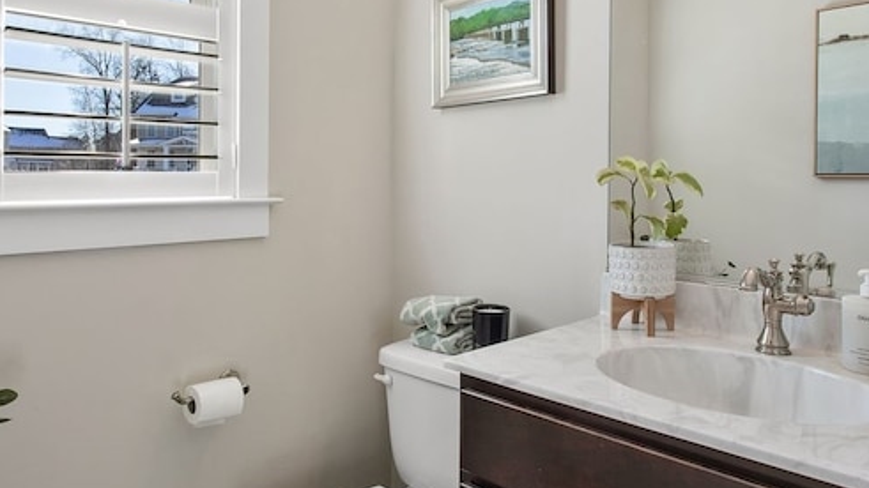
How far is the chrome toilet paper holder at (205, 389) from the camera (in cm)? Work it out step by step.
Opposite edges: (181, 407), (246, 382)
True size ≈ 16.6 cm
Size in pixels = √((246 − 181)² + (407 − 382)²) = 70 px
Focal length ≈ 630 px
Depth = focal length × true size / size in pixels = 630 × 16.6 / 70 = 149.4 cm
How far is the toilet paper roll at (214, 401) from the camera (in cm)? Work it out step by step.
Opposite edges: (182, 408), (246, 393)
True size ≈ 15.6 cm
Size in pixels = √((246 − 182)² + (408 − 393)²) = 66 px
Depth = focal length × true size / size in pixels = 630 × 15.6 / 66 = 148.9 cm
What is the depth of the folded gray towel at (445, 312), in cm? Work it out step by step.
Opposite edges: (400, 312), (471, 317)
True size ≈ 18.6 cm
Size in pixels = √((471 − 400)² + (317 − 312)²) = 71 px
Depth = focal length × true size / size in pixels = 630 × 18.6 / 71 = 165.0 cm
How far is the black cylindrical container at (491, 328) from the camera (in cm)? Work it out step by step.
Opposite edges: (485, 303), (485, 347)
True size ≈ 10.6 cm
Size in pixels = 347 − 303 = 44 px
Depth = focal length × true size / size in pixels = 630 × 10.6 / 44 = 151.8 cm
